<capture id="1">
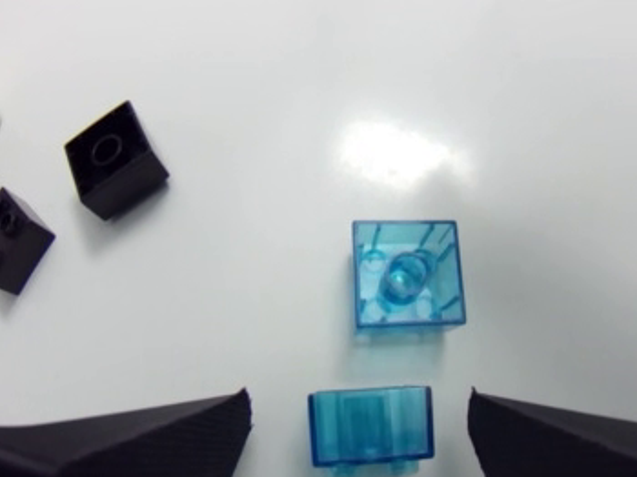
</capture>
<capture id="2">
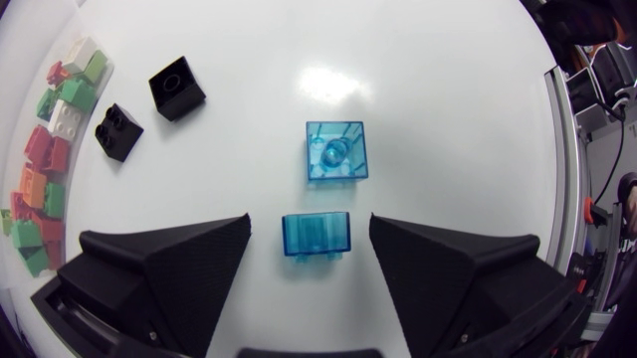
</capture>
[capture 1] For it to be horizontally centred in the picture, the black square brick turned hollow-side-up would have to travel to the right.
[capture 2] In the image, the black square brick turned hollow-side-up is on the left.
